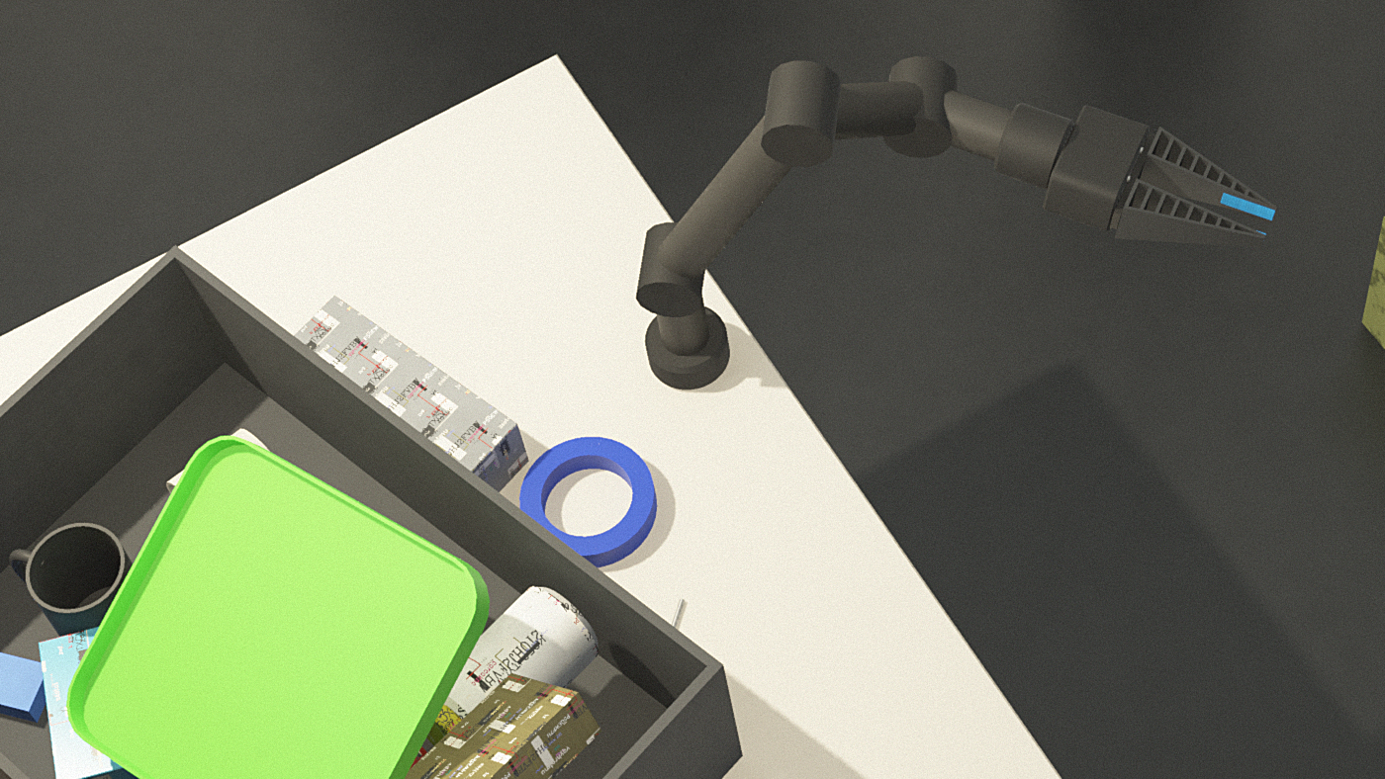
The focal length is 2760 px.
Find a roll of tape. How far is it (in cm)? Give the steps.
Location: (600, 459)
Edge pixels: (543, 453), (648, 534)
Size in the image = √((648 - 543)² + (534 - 453)²) = 133 px
True size ≈ 11.6 cm
Depth = focal length · true size / size in the image = 2760 · 11.6 / 133 = 240.7 cm
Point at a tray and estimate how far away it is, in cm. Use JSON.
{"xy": [275, 633], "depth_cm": 205.3}
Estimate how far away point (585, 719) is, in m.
2.000
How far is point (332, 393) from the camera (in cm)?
221.5
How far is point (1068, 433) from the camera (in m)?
3.285
